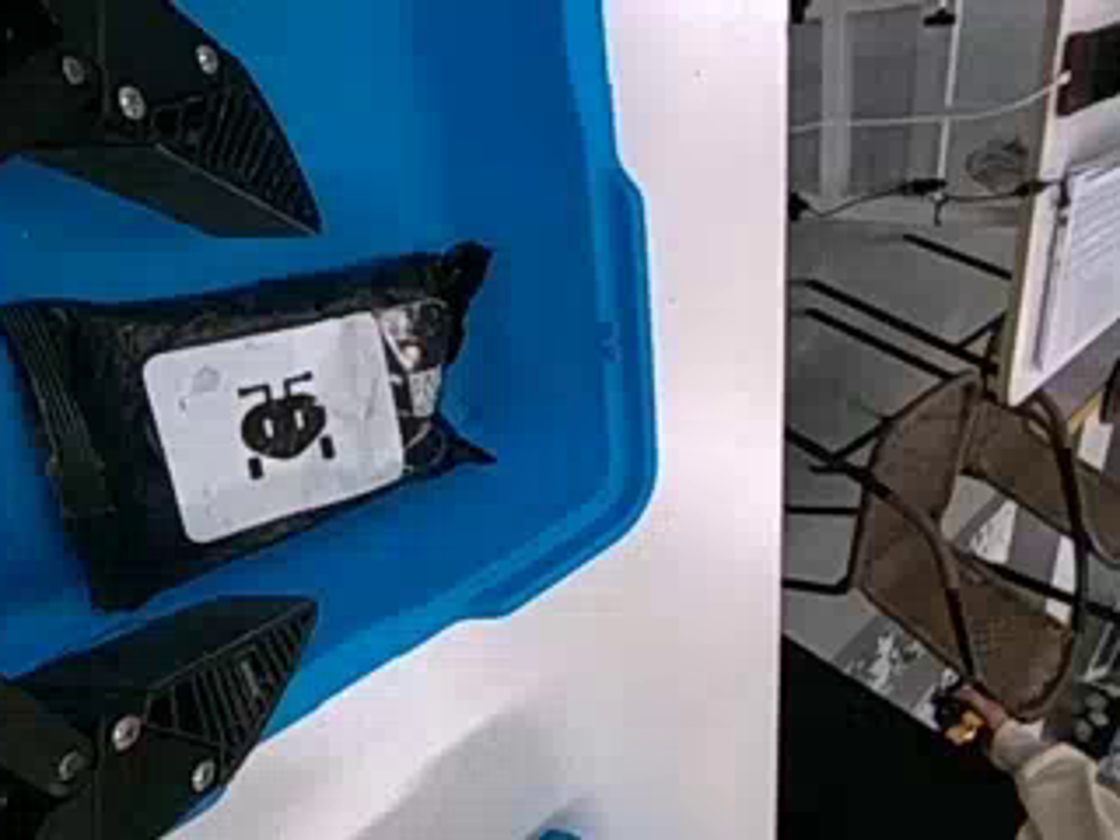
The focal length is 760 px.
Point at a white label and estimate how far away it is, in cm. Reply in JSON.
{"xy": [208, 456], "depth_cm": 20.6}
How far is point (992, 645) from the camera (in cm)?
152.4
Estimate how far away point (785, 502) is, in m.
2.05
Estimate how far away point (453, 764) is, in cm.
35.8
